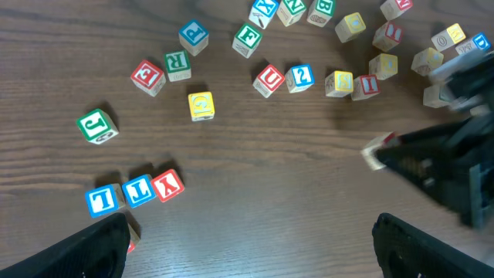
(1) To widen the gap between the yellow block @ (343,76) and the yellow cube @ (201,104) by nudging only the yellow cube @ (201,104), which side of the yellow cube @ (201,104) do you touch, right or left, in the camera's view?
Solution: right
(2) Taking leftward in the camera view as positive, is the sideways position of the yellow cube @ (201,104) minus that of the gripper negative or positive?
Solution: positive
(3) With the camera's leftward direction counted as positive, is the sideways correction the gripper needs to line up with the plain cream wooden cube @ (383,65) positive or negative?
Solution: negative
